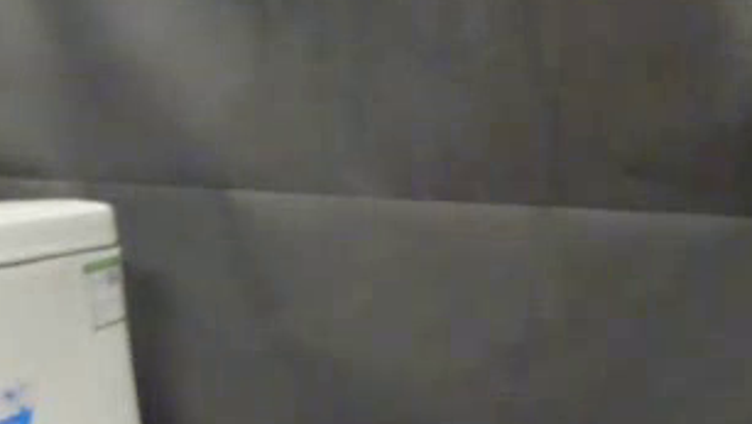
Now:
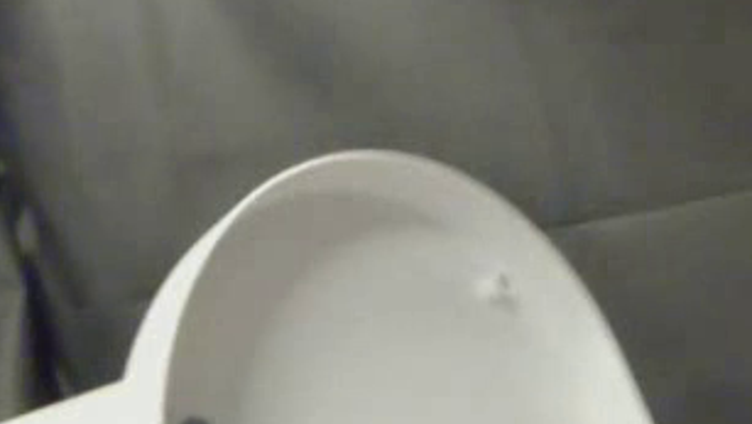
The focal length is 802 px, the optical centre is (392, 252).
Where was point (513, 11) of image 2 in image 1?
[221, 16]
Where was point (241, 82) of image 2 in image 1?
[22, 28]
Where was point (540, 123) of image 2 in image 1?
[213, 109]
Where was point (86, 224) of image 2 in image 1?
out of view
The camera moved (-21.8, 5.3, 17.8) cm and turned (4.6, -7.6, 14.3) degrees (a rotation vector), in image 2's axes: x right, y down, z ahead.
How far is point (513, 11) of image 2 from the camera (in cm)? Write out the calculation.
In image 1: (221, 16)
Lens distortion: too large to triangulate
Depth by eye: about 61.0 cm
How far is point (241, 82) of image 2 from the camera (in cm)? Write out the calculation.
In image 1: (22, 28)
Lens distortion: too large to triangulate
Depth by eye: about 68.8 cm
